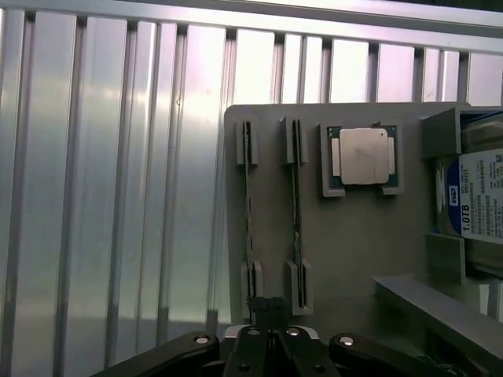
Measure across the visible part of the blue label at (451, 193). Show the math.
Actual size: about 4.8 cm
Edges: (451, 163), (453, 229)
Apparent size = sqrt((453 - 451)^2 + (229 - 163)^2) = 66 px
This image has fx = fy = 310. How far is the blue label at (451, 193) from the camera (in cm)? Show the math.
Distance = focal length * actual size / apparent size = 310 * 4.8 / 66 = 22.5 cm
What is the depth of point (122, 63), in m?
0.246
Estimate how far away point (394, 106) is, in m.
0.251
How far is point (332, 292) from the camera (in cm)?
24.4
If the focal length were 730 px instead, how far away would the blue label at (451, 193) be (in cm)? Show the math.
Distance = focal length * actual size / apparent size = 730 * 4.8 / 66 = 53.1 cm
